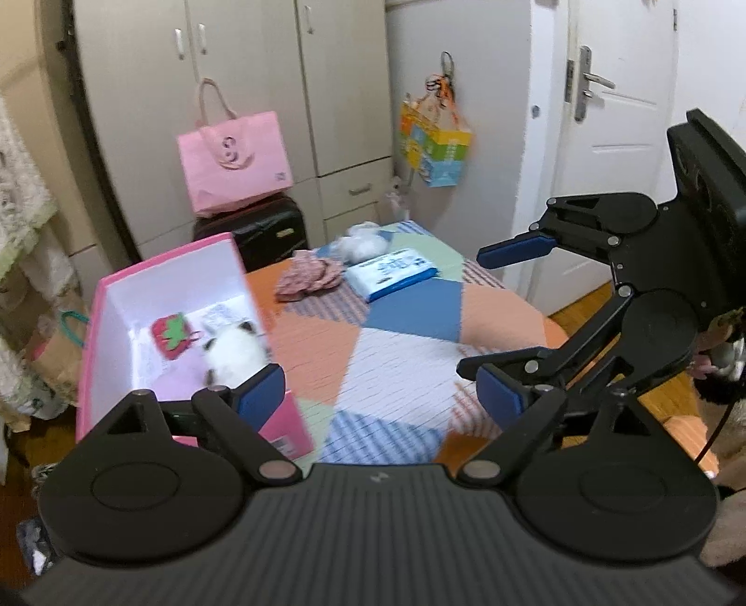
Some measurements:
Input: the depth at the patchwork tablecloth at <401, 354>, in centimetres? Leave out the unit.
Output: 41.3
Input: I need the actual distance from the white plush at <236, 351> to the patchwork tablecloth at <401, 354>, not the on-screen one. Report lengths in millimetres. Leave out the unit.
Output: 192
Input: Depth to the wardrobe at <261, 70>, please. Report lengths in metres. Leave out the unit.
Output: 0.917
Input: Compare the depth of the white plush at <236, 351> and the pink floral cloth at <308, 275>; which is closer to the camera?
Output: white plush
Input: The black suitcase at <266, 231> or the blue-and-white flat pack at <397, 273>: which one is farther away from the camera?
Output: black suitcase
